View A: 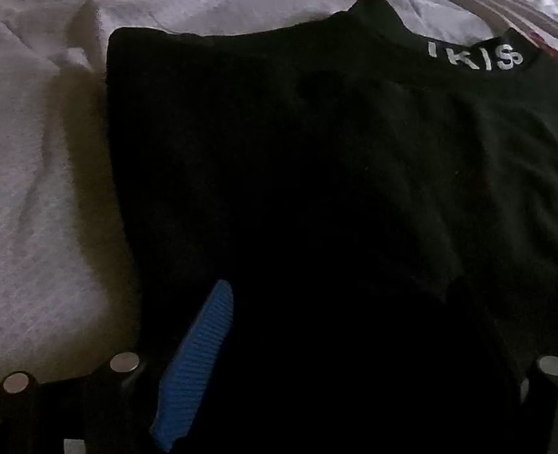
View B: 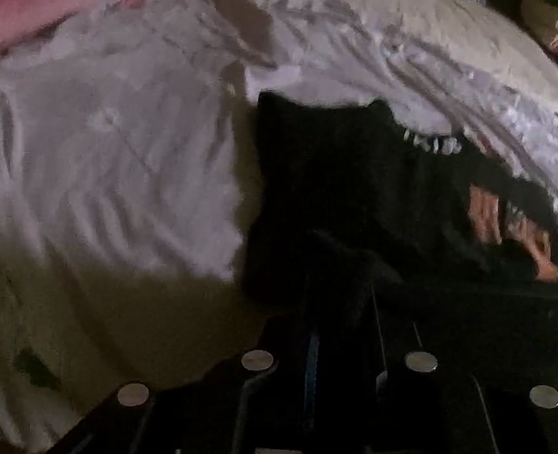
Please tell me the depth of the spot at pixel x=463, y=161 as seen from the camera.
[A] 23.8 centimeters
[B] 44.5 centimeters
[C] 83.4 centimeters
[B]
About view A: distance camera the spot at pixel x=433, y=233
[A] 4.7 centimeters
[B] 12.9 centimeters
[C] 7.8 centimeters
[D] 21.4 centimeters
[B]
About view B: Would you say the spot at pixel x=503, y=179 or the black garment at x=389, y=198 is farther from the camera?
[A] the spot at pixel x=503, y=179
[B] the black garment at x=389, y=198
[A]
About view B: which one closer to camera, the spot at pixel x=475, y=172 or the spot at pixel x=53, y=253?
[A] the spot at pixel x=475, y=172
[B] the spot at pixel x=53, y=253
[B]
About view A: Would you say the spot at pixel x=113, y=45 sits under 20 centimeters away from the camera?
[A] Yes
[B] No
[A]
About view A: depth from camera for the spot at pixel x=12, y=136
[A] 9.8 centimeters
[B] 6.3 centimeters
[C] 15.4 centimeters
[C]
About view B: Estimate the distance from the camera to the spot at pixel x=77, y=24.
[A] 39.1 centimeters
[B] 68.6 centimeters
[A]
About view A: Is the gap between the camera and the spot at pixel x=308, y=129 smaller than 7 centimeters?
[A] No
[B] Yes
[A]
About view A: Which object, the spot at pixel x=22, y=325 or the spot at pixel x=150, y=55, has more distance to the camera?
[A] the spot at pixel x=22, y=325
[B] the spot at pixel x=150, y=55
[B]
